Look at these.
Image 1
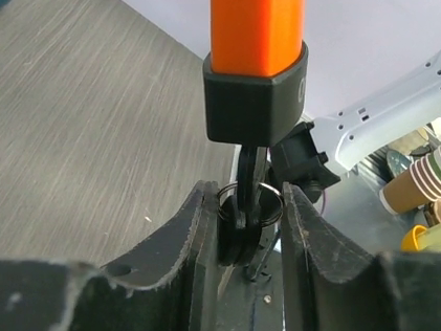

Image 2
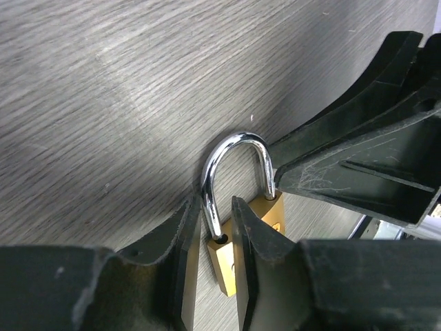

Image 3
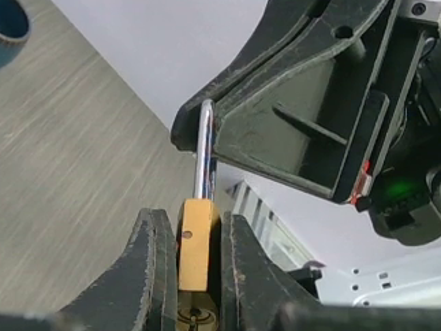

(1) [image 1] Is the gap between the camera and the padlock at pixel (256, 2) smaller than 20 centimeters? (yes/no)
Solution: yes
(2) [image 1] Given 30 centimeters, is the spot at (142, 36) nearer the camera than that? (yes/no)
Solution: no
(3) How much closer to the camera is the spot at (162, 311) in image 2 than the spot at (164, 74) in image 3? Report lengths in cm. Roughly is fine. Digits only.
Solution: 72
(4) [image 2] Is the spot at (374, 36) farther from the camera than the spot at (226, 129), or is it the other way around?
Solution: spot at (374, 36)
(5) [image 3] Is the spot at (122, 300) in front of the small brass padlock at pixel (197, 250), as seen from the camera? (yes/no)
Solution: yes
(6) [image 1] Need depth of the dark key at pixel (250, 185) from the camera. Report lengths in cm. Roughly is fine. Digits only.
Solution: 12
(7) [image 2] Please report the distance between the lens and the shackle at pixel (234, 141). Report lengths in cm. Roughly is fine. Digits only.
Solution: 15
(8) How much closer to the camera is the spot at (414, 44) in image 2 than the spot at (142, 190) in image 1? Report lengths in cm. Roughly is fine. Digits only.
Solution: 33
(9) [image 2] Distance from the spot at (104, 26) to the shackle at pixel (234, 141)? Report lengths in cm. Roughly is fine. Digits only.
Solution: 8
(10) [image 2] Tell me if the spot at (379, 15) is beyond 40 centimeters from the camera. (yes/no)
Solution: no
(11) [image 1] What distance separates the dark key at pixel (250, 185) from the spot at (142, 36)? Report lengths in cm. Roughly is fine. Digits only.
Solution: 58
